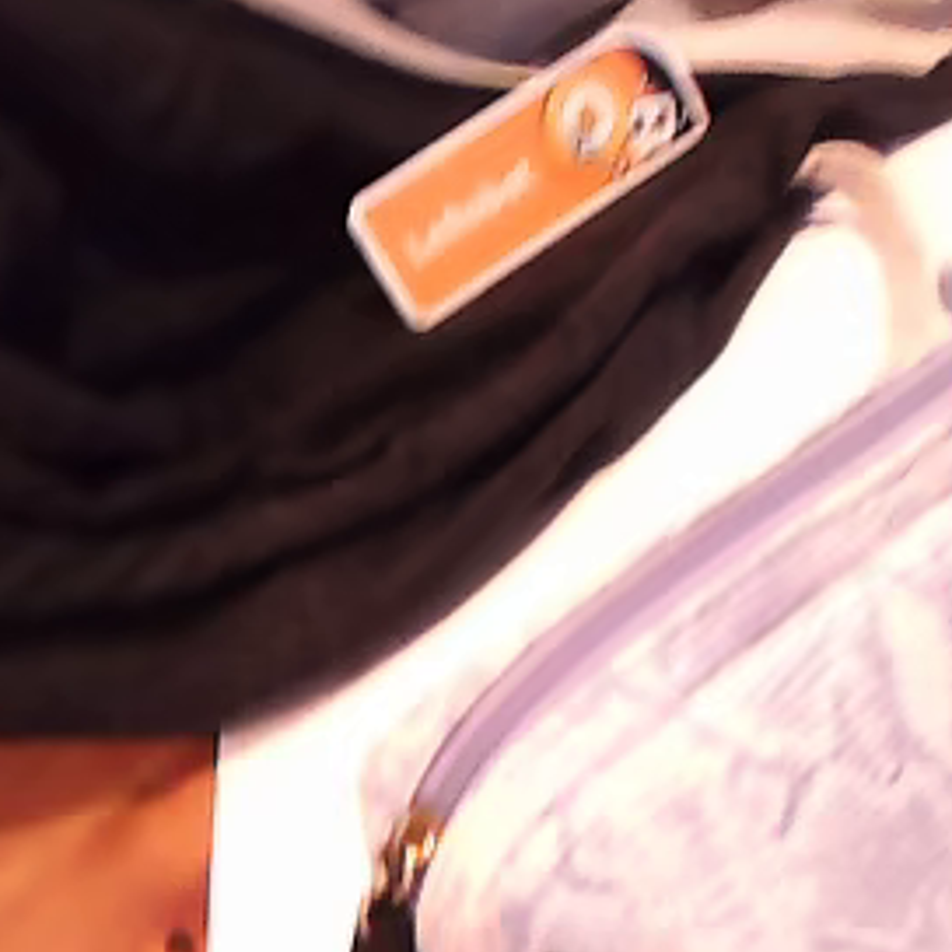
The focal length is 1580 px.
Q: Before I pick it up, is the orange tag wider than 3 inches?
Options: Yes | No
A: No
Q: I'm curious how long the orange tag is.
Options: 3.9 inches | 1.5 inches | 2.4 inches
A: 3.9 inches
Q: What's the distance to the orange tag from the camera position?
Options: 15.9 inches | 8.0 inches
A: 15.9 inches
